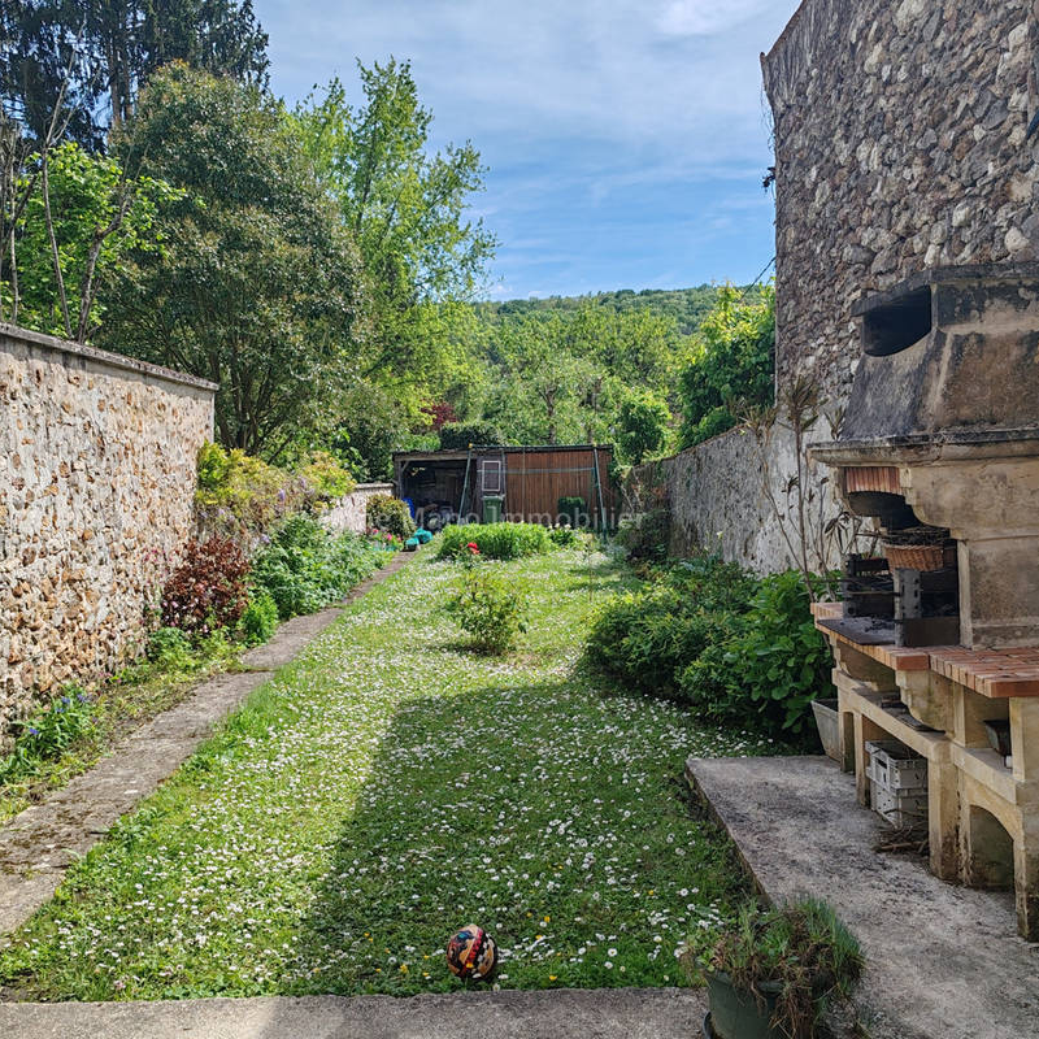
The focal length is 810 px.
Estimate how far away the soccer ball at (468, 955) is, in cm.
273.6
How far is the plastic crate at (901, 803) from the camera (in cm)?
330.5
